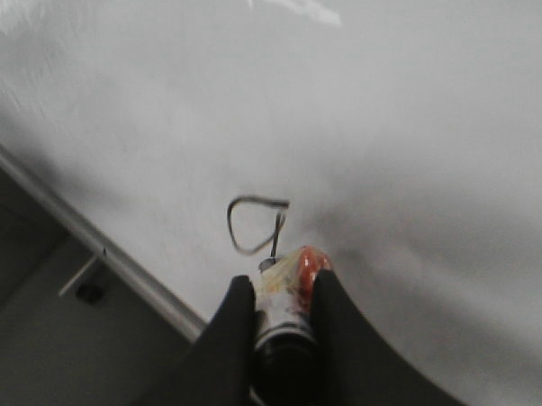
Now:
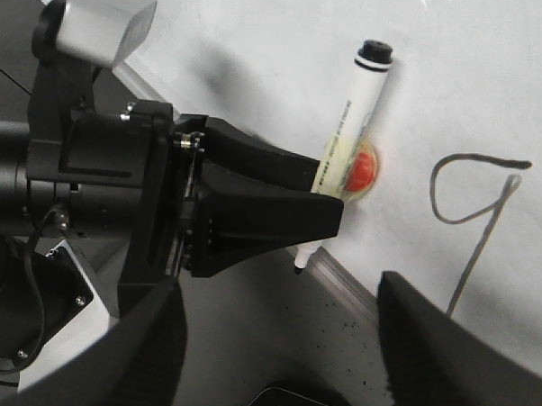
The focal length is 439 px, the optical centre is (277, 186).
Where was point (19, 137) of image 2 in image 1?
moved
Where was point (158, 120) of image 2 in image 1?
moved
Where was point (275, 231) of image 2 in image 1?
moved
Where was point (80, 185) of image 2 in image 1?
moved
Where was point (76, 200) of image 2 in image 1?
moved
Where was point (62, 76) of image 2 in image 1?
moved
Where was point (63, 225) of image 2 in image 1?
moved
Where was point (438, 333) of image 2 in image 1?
on the gripper
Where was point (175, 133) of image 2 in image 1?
moved
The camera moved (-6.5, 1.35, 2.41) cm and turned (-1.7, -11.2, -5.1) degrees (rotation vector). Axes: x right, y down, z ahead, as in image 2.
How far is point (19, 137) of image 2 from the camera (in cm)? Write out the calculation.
Match in image 1: it moved, so can't triangulate
Depth ≈ 18.7 cm
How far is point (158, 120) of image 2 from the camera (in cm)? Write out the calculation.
Match in image 1: it moved, so can't triangulate
Depth ≈ 19.2 cm
